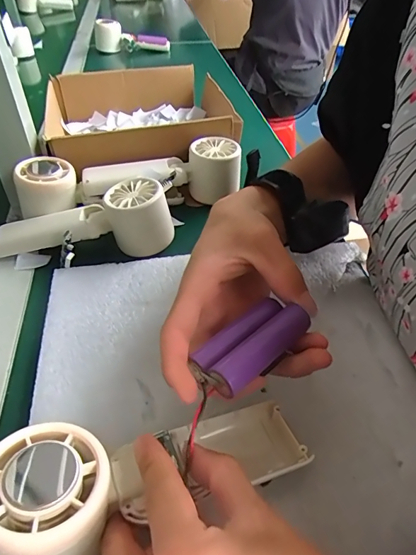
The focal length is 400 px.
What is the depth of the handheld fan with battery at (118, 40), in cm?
92.8
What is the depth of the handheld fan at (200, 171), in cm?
42.7
